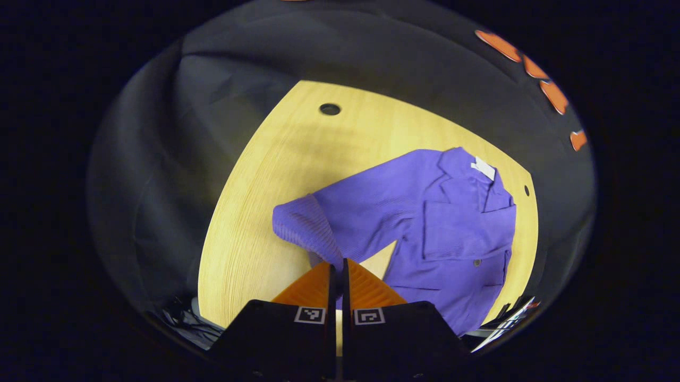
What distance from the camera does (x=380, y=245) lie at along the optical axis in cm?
28.9

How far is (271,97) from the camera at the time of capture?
1.568 ft

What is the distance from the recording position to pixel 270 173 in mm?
320

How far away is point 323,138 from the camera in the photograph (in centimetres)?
36.0

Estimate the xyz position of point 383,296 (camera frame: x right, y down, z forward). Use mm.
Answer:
(28, 71, 86)

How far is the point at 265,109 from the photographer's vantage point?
51.0 cm

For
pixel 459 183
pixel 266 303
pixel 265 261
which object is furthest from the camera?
pixel 459 183

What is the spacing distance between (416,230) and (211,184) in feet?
1.946

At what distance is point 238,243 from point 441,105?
2.108ft

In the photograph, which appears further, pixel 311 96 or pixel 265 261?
pixel 311 96

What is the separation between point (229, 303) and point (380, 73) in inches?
27.23

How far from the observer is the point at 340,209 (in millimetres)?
304

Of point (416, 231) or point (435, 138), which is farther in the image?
point (435, 138)

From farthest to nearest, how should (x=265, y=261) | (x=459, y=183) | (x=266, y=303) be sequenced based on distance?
1. (x=459, y=183)
2. (x=265, y=261)
3. (x=266, y=303)

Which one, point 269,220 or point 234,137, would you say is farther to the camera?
point 234,137

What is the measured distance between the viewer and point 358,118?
39.3cm

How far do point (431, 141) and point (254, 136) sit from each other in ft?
1.501

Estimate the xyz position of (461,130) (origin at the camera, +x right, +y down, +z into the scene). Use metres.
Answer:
(0.426, -0.258, 0.434)

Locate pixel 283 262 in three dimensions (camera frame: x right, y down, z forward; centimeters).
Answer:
(-9.7, 13.2, 26.6)

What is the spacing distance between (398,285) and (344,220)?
177mm

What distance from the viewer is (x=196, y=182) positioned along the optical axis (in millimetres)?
427

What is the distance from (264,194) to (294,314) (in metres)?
0.280

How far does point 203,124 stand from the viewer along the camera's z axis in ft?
1.520
